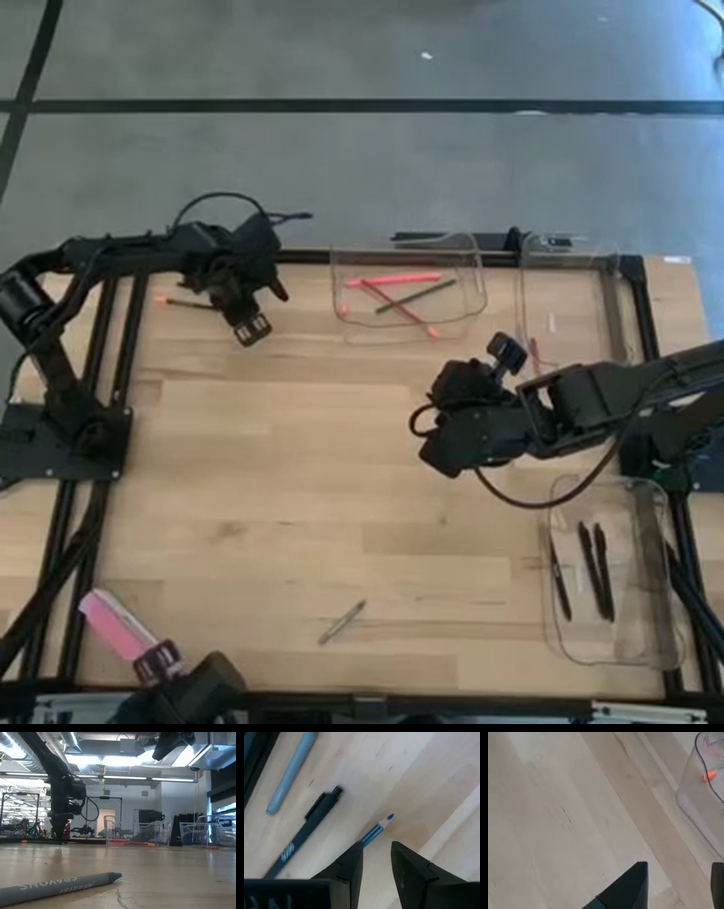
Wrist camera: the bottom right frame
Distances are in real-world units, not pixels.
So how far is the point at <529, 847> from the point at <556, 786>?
90 mm

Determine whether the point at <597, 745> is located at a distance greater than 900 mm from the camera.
Nope

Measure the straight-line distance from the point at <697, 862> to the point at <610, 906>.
317 mm

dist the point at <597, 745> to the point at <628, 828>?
141 mm

